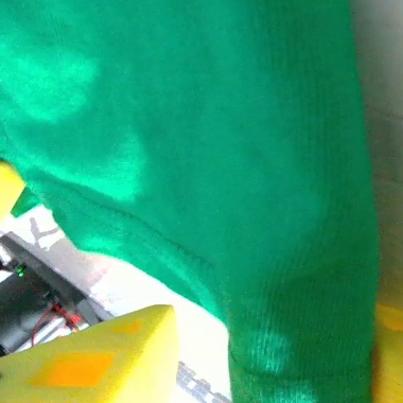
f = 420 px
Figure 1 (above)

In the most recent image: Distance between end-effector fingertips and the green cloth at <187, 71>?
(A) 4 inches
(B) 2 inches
B

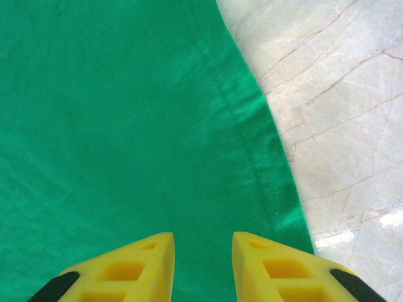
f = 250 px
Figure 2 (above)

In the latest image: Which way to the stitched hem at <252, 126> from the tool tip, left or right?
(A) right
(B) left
A

